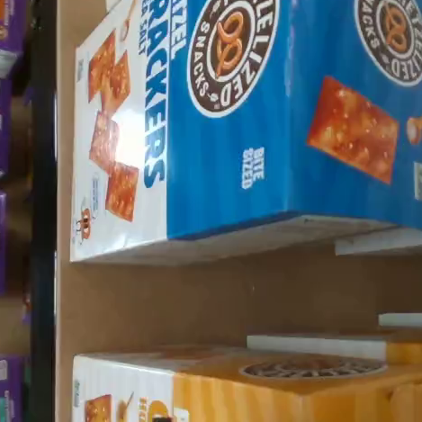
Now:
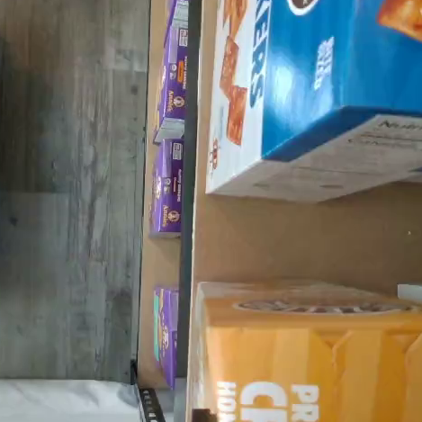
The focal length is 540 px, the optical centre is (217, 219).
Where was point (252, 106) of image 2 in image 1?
[148, 186]
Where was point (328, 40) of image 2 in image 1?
[257, 149]
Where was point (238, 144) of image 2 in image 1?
[128, 219]
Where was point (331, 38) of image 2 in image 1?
[261, 148]
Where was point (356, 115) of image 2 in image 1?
[287, 215]
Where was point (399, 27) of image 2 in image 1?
[323, 148]
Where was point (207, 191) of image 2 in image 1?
[72, 259]
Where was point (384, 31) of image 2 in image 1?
[313, 150]
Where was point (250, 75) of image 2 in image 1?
[143, 156]
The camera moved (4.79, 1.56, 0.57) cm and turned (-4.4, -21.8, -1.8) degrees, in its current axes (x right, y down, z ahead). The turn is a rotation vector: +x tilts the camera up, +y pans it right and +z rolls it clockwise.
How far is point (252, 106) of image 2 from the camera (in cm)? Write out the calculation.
In image 1: (148, 186)
Lens distortion: small
Without the rotation = (148, 186) rotated by (4.4, 21.8, 1.8) degrees = (359, 143)
Disparity in x = 359 − 252 = 107 px
Pixels from centre = 359 − 217 = 142 px
Depth = (focal length × move right − pixels from centre × move ahead) ÷ disparity = (540 × 4.79 − 142 × 0.57) ÷ 107 = (2586.6 − 80.94) ÷ 107 = 2505.66 ÷ 107 = 23.4 cm
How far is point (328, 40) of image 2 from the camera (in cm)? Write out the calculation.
In image 1: (257, 149)
Lens distortion: small
Without the rotation = (257, 149) rotated by (4.4, 21.8, 1.8) degrees = (486, 100)
Disparity in x = 486 − 328 = 158 px
Pixels from centre = 486 − 217 = 269 px
Depth = (focal length × move right − pixels from centre × move ahead) ÷ disparity = (540 × 4.79 − 269 × 0.57) ÷ 158 = (2586.6 − 153.33) ÷ 158 = 2433.27 ÷ 158 = 15.4 cm
